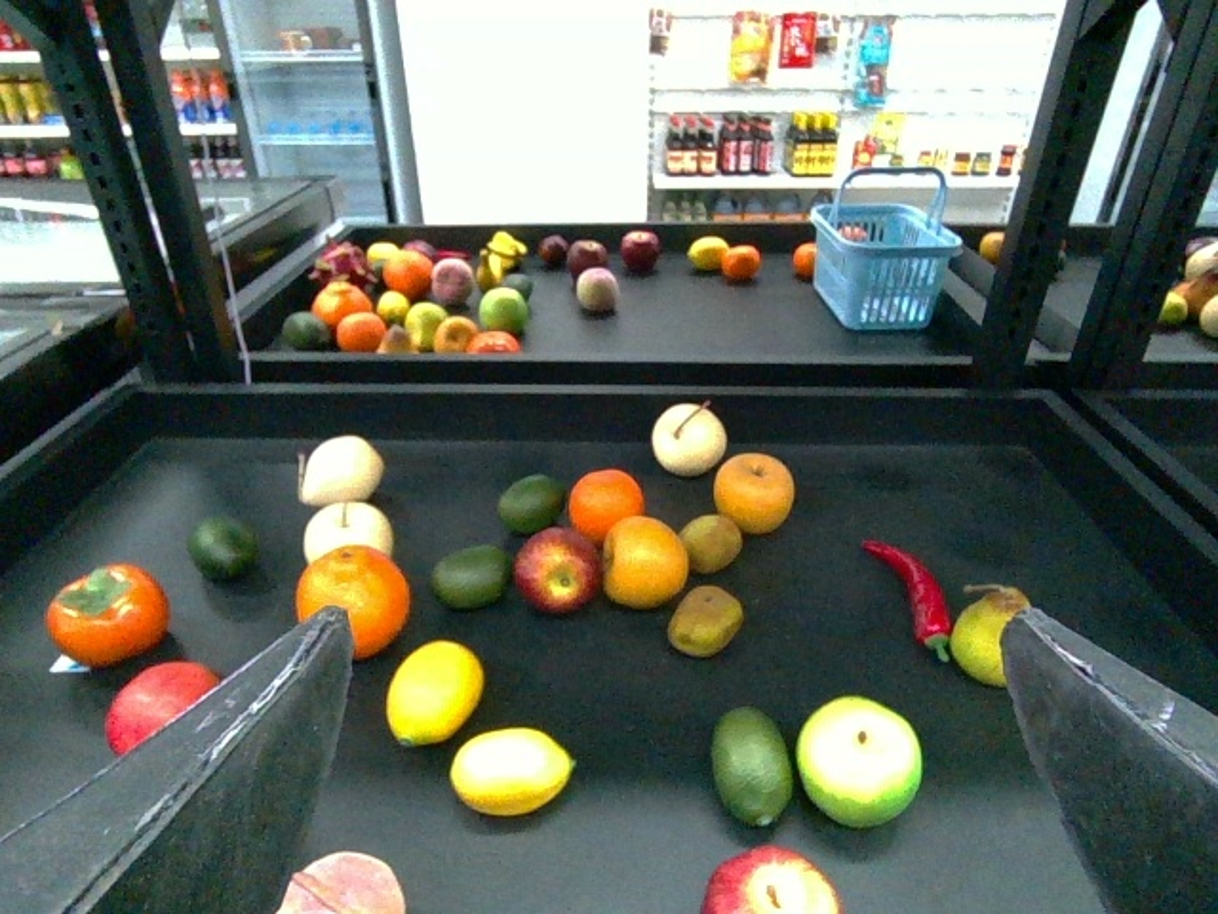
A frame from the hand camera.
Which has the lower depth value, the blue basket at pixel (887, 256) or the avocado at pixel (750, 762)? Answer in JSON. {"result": "avocado"}
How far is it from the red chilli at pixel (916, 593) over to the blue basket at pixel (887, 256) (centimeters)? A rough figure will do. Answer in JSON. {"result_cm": 74}
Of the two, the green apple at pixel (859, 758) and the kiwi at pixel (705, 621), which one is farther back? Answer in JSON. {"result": "kiwi"}
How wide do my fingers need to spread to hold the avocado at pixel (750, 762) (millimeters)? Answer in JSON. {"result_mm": 57}
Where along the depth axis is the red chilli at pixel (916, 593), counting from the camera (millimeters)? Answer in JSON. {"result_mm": 718}
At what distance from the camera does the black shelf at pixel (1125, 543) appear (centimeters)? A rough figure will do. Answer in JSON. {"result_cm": 80}
